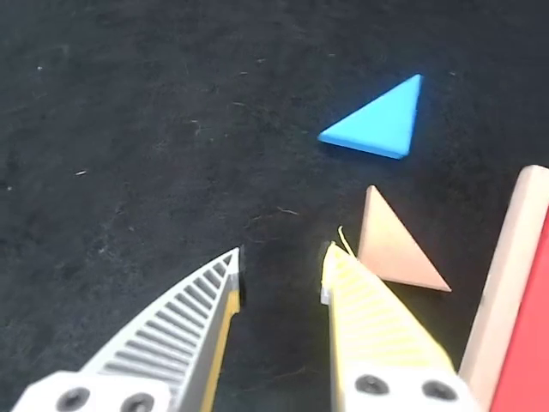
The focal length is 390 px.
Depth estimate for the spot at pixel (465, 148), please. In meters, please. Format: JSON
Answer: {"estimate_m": 0.160}
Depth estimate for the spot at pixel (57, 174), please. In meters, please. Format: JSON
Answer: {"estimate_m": 0.153}
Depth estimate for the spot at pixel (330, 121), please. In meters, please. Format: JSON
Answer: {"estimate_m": 0.159}
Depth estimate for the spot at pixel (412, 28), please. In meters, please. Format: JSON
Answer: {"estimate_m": 0.167}
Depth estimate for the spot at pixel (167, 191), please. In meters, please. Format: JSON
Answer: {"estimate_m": 0.152}
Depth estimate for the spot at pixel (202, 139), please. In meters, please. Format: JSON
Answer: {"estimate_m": 0.156}
